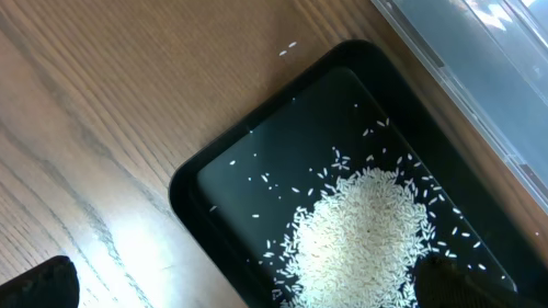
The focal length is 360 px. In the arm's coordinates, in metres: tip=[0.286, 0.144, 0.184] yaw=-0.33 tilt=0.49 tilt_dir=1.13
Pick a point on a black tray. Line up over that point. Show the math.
Black tray: pixel (352, 92)
Spot straight below the gripper: (228, 198)
Offset right in the picture ~ 0.100 m
Offset up in the picture ~ 0.086 m
Picture right, in the arm's axes = (cos(yaw), sin(yaw)) = (cos(-0.33), sin(-0.33)) = (0.946, -0.324)
Picture up, in the arm's axes = (-sin(yaw), cos(yaw)) = (0.324, 0.946)
Move = offset right * picture right + offset up * picture up = 0.100 * (0.946, -0.324) + 0.086 * (0.324, 0.946) = (0.122, 0.049) m
Target = tip + move = (0.286, 0.144) + (0.122, 0.049) = (0.408, 0.193) m
Length of the move = sqrt(0.122**2 + 0.049**2) = 0.131 m
Lined up to begin with (within 0.02 m)? 0.131 >= 0.02, so no
